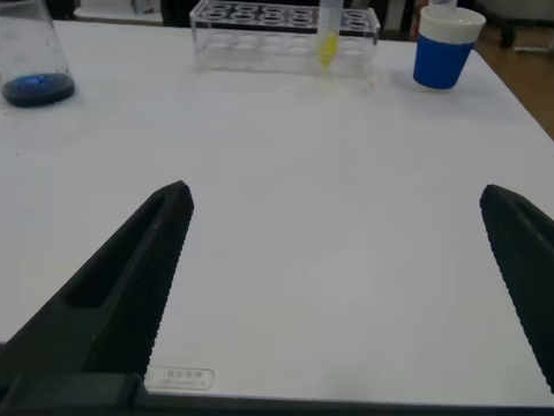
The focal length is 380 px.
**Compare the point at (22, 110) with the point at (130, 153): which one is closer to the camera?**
the point at (130, 153)

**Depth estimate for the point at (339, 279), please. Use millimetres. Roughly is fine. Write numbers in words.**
two hundred sixty-six millimetres

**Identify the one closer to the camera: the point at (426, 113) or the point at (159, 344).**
the point at (159, 344)

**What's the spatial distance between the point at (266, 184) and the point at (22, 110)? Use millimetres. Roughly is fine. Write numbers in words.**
three hundred one millimetres

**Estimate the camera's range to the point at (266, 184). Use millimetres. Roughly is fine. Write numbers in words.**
three hundred forty-four millimetres

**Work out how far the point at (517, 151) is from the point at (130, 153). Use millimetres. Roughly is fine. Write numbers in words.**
four hundred four millimetres

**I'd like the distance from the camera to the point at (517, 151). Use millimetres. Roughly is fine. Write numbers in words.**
three hundred eighty-four millimetres

